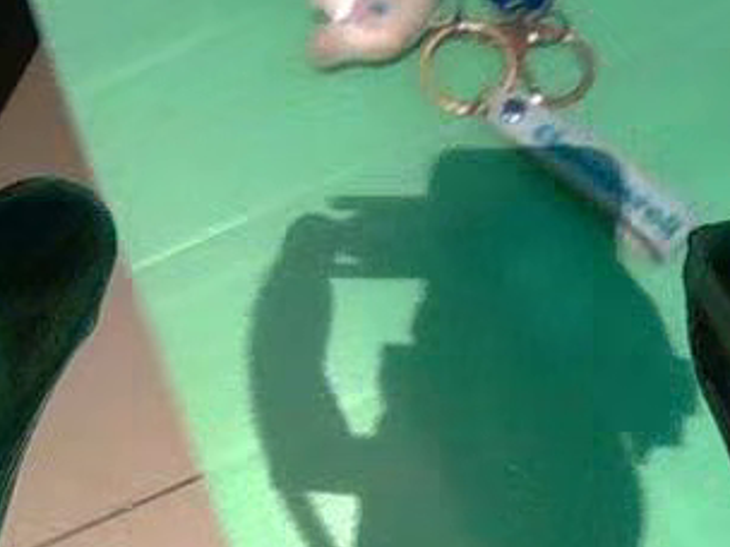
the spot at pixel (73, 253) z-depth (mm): 93
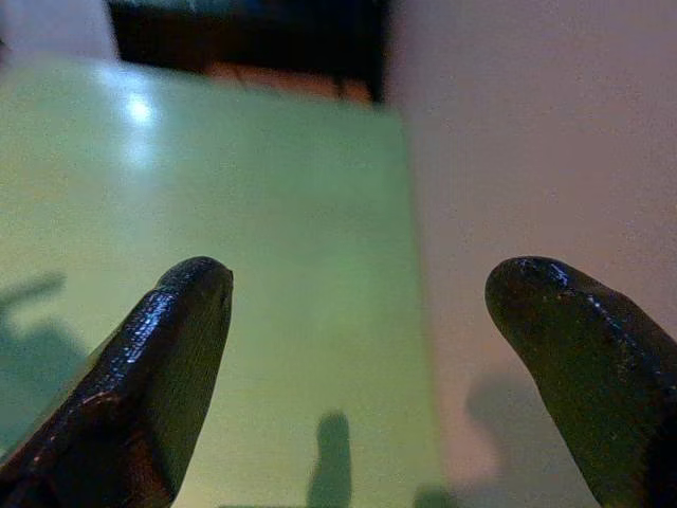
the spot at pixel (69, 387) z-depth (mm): 59
